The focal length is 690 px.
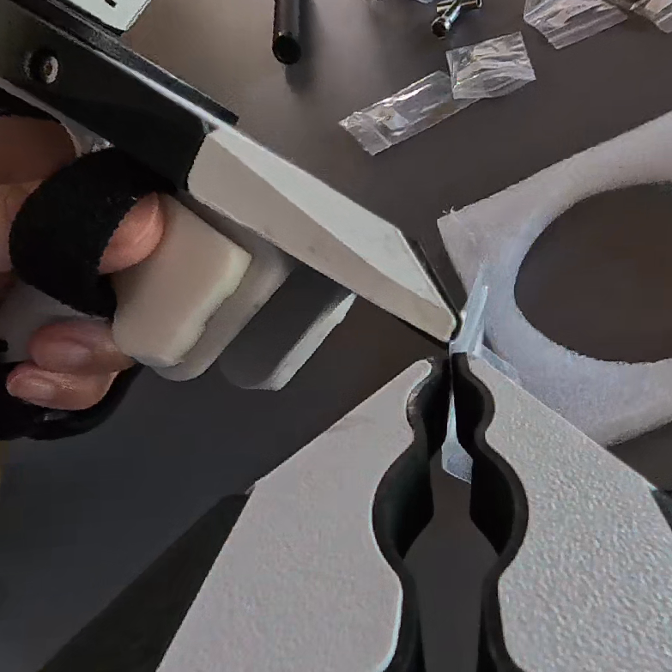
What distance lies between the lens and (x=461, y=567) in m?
0.181

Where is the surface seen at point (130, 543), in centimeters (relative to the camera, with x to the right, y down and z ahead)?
(-6.4, 7.0, 23.4)

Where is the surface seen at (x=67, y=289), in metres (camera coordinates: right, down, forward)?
(-0.060, -0.009, 0.180)

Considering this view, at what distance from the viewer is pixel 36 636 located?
0.222 metres

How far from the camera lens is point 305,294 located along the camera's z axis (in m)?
0.190

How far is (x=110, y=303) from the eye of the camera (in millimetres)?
183

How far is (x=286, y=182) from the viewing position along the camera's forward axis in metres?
0.155

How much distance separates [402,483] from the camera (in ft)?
0.324

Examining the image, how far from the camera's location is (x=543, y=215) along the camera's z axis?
25.7 cm

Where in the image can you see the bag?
(473,310)

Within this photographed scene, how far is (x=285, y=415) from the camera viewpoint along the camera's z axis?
0.248 metres
